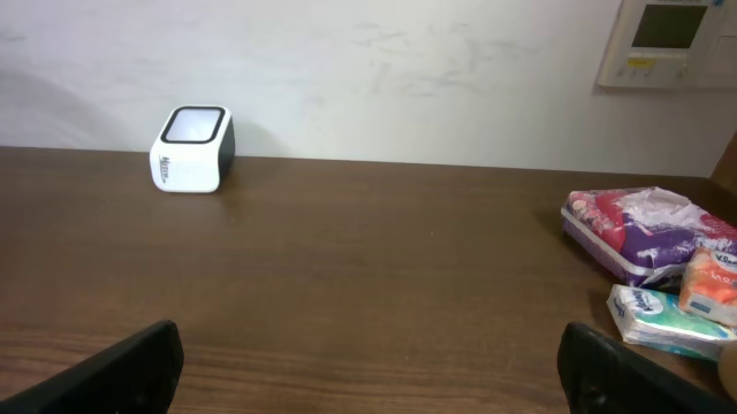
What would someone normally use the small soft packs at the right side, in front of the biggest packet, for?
They look like pocket tissue packs, which are normally used for wiping your nose, hands or face.
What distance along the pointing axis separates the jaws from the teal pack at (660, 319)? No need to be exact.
15 cm
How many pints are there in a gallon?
There are eight pints in a gallon.
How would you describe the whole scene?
A dark wood-grain tabletop stands against a pale, slightly scuffed wall, and most of its middle is empty. A white device with a black-framed top panel sits at the back left, while several plastic-wrapped packs are grouped at the right. Two black gripper fingers reach in from the bottom corners, and a panel with a dark screen is mounted on the wall at the upper right.
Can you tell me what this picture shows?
It shows a dark brown wooden surface with a small white device near the back and a few colourful soft packs on the right, seen between two black gripper fingers.
